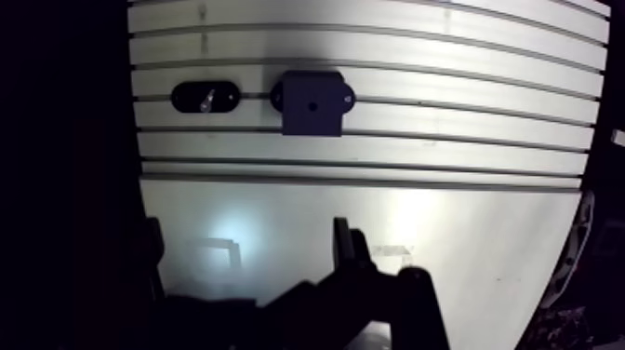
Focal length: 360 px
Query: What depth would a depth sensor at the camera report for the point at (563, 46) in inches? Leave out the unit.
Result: 17.2
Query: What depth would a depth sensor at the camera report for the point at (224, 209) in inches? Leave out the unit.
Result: 21.9
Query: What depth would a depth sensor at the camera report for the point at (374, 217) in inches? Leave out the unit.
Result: 22.0
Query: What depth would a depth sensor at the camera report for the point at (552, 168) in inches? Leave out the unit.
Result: 20.7
